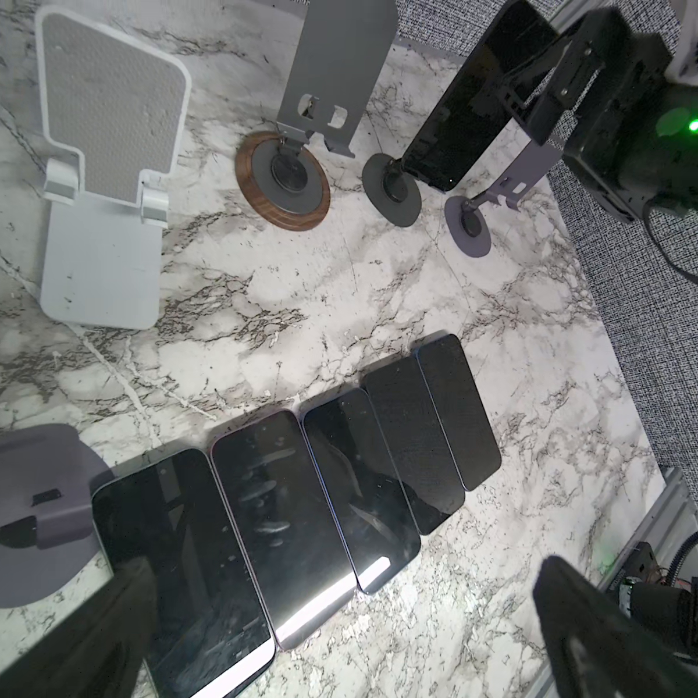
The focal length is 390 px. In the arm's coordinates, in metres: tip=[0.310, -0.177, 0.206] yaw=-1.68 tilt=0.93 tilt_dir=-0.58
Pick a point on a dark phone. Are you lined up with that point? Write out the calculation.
Dark phone: at (352, 456)
Where the gripper would land, going straight down: (180, 534)
Offset right in the picture ~ 0.130 m
Offset up in the picture ~ 0.050 m
Picture right, in the arm's axes = (cos(yaw), sin(yaw)) = (cos(-1.68), sin(-1.68)) = (-0.109, -0.994)
Picture up, in the arm's axes = (-sin(yaw), cos(yaw)) = (0.994, -0.109)
Move = offset right * picture right + offset up * picture up = 0.130 * (-0.109, -0.994) + 0.050 * (0.994, -0.109) = (0.036, -0.135) m
Goal = tip + move = (0.310, -0.177) + (0.036, -0.135) = (0.346, -0.312) m
Distance to move = sqrt(0.036**2 + (-0.135)**2) = 0.140 m
Lined up (within 0.02 m)? 0.140 >= 0.02, so no
